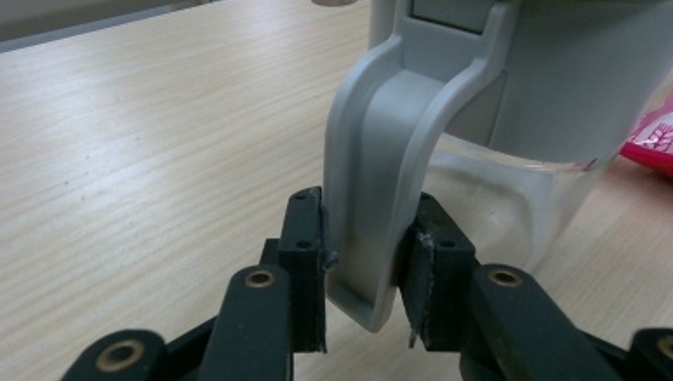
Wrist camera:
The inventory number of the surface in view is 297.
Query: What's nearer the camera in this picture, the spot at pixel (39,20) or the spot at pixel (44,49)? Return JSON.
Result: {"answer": "spot at pixel (44,49)"}
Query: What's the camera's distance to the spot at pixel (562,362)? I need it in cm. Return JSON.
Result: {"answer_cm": 5.0}
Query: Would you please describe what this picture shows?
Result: A black two-jawed gripper is positioned around the grey handle of a clear container on a light wood-grain surface, with part of a pink packet at the right.
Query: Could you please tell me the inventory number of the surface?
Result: 297
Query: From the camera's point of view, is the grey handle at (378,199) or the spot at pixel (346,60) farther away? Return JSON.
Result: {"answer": "spot at pixel (346,60)"}
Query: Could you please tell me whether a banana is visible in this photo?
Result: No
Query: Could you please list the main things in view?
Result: Black gripper, grey-handled clear container, pink packet, light wood-grain surface
